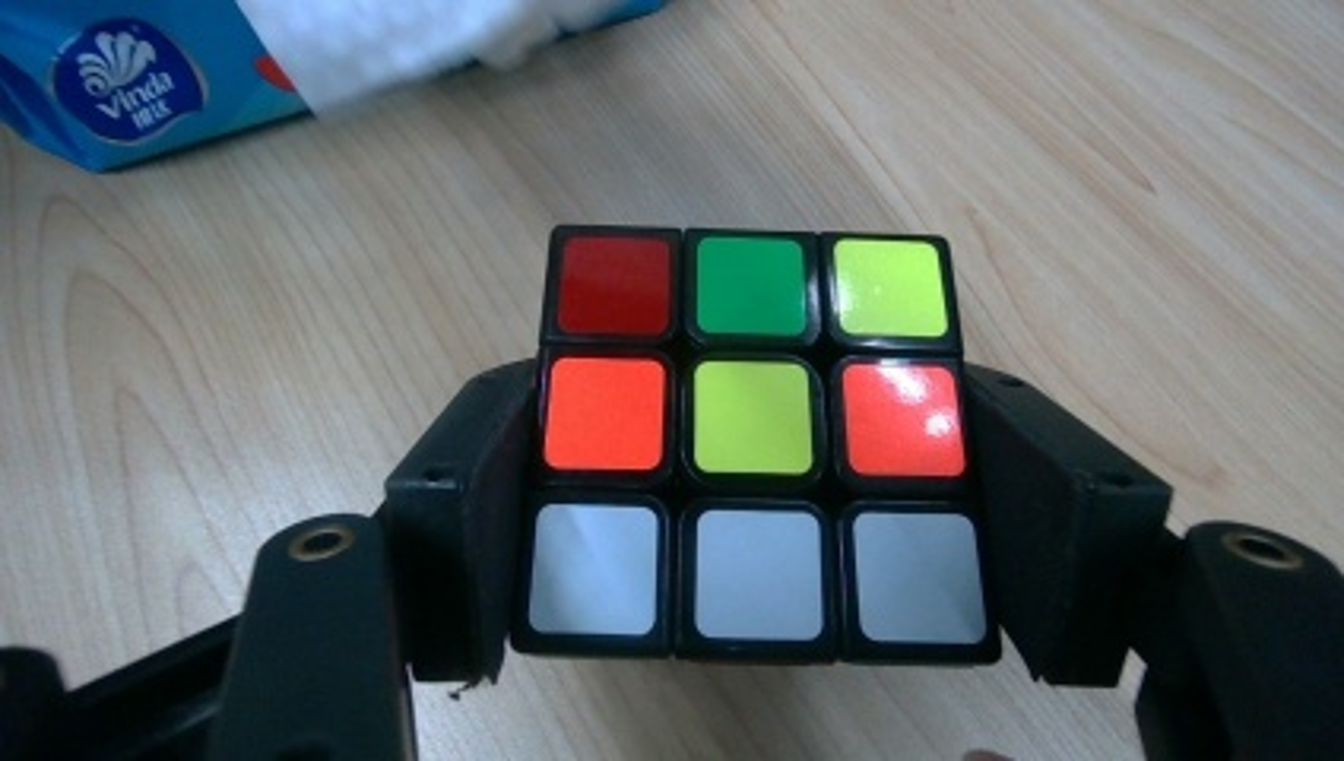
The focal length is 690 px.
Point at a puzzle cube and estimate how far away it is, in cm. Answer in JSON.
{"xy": [756, 435], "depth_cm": 7.6}
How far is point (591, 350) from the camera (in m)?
0.080
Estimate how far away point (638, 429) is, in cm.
7.6
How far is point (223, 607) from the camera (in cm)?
15.0
